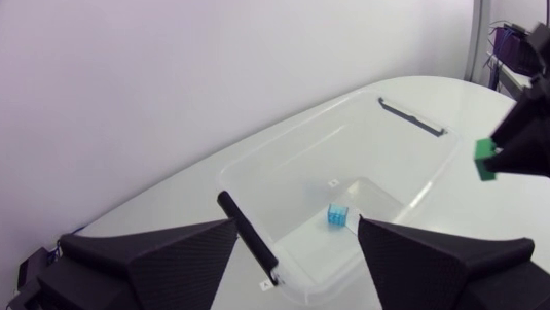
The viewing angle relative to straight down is 49 degrees.
